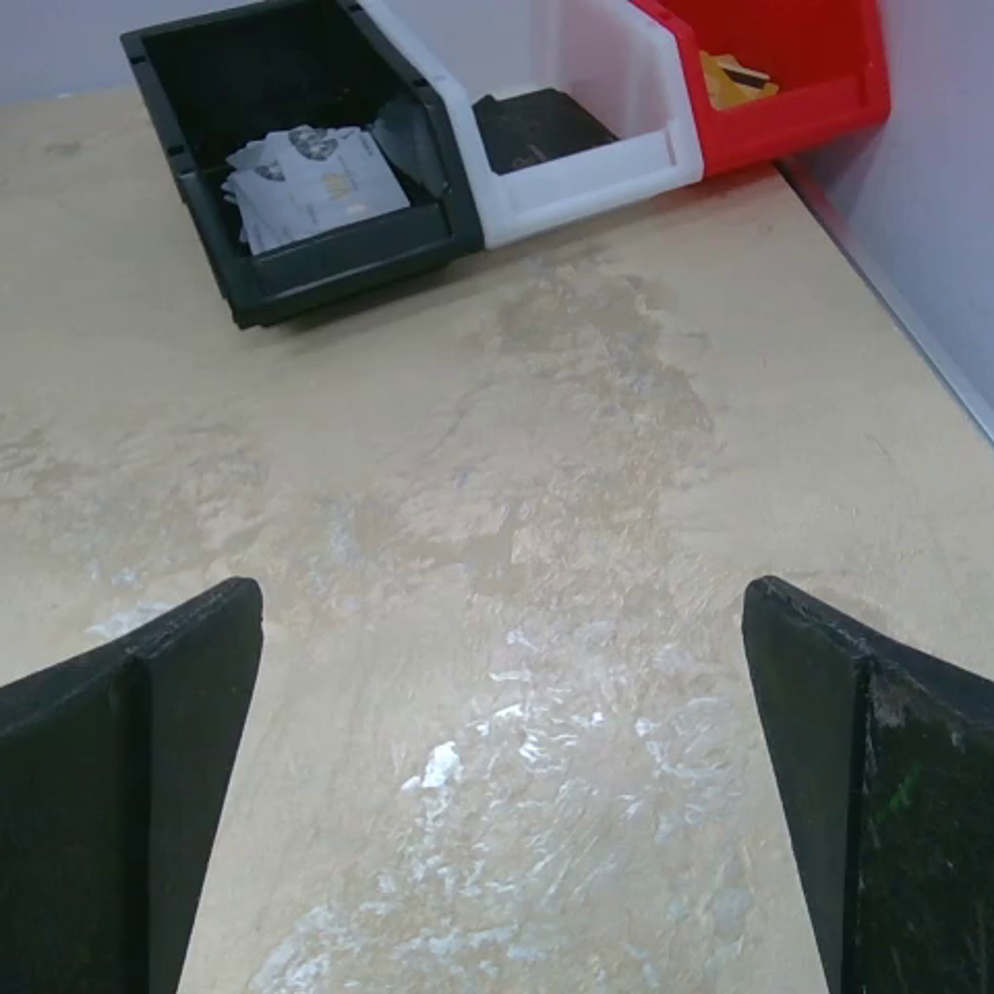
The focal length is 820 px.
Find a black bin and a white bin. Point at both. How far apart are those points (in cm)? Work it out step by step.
Black bin: at (228, 77), depth ≈ 43.6 cm
White bin: at (597, 50), depth ≈ 43.5 cm
Offset across the image ≈ 20.0 cm
Depth offset = 43.6 − 43.5 = 0.1 cm
Straight-line distance = √(offset across the image² + depth offset²) = √(20.0² + 0.1²) = 20.0 cm
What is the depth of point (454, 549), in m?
0.313
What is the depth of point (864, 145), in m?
0.449
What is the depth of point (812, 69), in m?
0.458
